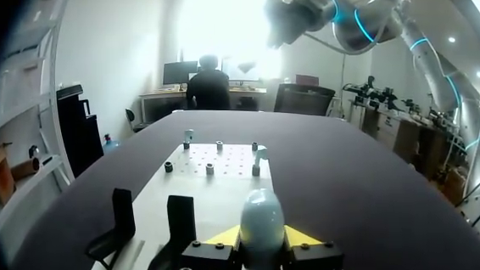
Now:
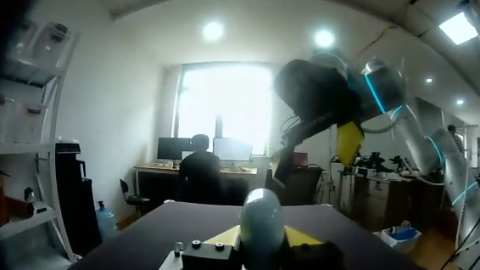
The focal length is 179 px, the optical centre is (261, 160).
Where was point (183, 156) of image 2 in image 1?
[190, 77]
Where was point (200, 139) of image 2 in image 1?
[208, 59]
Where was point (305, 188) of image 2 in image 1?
[317, 108]
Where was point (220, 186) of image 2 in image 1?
[228, 103]
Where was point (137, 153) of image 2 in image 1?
[142, 81]
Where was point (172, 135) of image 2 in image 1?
[178, 59]
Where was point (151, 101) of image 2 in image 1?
[154, 30]
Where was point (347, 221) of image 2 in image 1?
[362, 134]
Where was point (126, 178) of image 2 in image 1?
[132, 107]
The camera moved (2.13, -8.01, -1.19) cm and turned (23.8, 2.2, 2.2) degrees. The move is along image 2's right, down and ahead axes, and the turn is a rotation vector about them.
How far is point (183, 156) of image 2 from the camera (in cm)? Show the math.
Match in image 1: (190, 77)
Lens distortion: too large to triangulate
Depth ~ 213.4 cm
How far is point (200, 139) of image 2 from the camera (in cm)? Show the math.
Match in image 1: (208, 59)
Lens distortion: too large to triangulate
Depth ~ 169.2 cm
